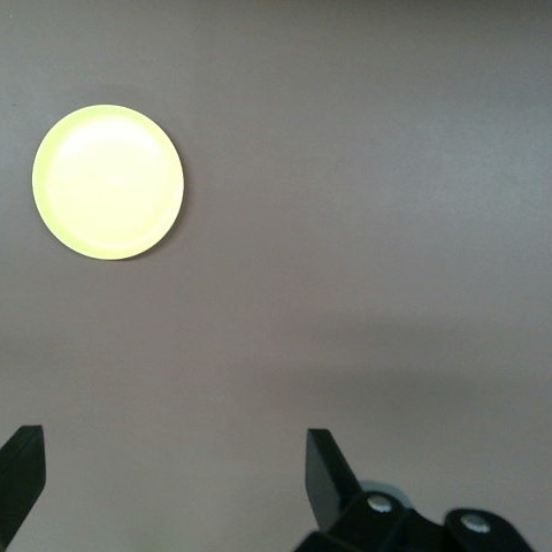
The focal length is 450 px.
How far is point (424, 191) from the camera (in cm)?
54.9
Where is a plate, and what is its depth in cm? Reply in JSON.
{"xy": [108, 175], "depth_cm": 54.8}
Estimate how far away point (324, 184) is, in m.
0.55
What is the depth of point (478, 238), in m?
0.56
